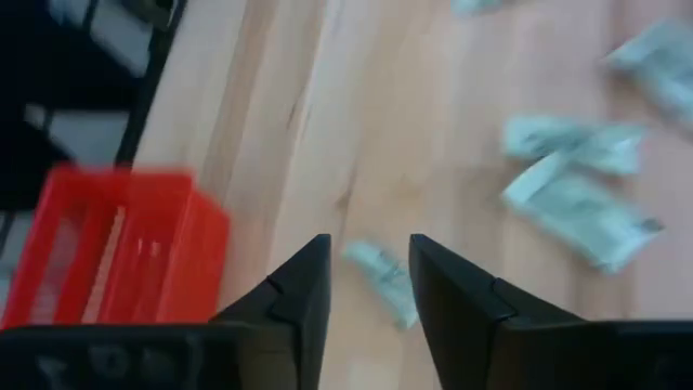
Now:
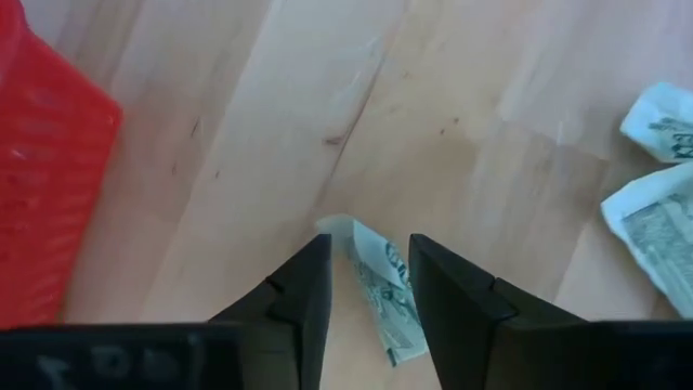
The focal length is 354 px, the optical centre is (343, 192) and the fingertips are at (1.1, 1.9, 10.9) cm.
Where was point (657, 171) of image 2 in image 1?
[536, 163]
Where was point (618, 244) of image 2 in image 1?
[529, 222]
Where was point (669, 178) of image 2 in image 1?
[547, 166]
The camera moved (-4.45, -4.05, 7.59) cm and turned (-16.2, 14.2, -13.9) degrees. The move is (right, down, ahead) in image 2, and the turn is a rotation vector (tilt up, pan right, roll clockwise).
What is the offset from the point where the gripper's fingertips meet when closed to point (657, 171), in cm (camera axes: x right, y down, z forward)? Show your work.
In image 1: (536, 163)
Lens distortion: small
With the camera's turn undone = (536, 163) rotated by (16.2, -14.2, 13.9) degrees = (453, 102)
Parallax in x = 453 - 657 = -204 px
Pixels from centre = 453 - 343 = 110 px
Depth = (focal length × move right - pixels from centre × move ahead) / parallax = (354 × (-4.45) - 110 × 7.59) / (-204) = (-1575.3 - 834.9) / (-204) = -2410.2 / (-204) = 11.8 cm
Right of the camera = (x - centre x) × depth / focal length = (657 - 343) × 11.8 / 354 = 10.5 cm
Down from the camera = (y - centre y) × depth / focal length = (171 - 192) × 11.8 / 354 = -0.7 cm
Offset = (right, down, depth) - fingertips = (10.5, -0.7, 11.8) - (1.1, 1.9, 10.9) = (9.4, -2.6, 0.9) cm
Between the fingers? no
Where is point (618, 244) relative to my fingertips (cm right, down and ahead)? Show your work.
In image 1: (529, 222)
Lens distortion: small
With the camera's turn undone = (529, 222) rotated by (16.2, -14.2, 13.9) degrees = (429, 154)
Parallax in x = 429 - 618 = -189 px
Pixels from centre = 429 - 343 = 86 px
Depth = (focal length × move right - pixels from centre × move ahead) / parallax = (354 × (-4.45) - 86 × 7.59) / (-189) = (-1575.3 - 652.74) / (-189) = -2228.04 / (-189) = 11.8 cm
Right of the camera = (x - centre x) × depth / focal length = (618 - 343) × 11.8 / 354 = 9.2 cm
Down from the camera = (y - centre y) × depth / focal length = (244 - 192) × 11.8 / 354 = 1.7 cm
Offset = (right, down, depth) - fingertips = (9.2, 1.7, 11.8) - (1.1, 1.9, 10.9) = (8.1, -0.2, 0.9) cm
Between the fingers? no
